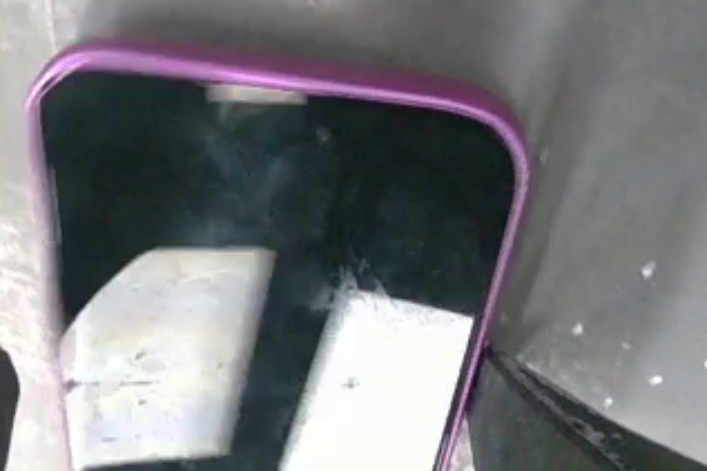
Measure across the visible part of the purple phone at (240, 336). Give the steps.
Real span: about 7.0 cm
Opposite edges: (56, 292), (466, 390)
Span in pixels = sqrt((466 - 56)^2 + (390 - 292)^2) = 422 px
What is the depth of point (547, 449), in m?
0.111
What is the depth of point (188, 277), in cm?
14.0
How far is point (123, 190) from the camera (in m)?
0.133
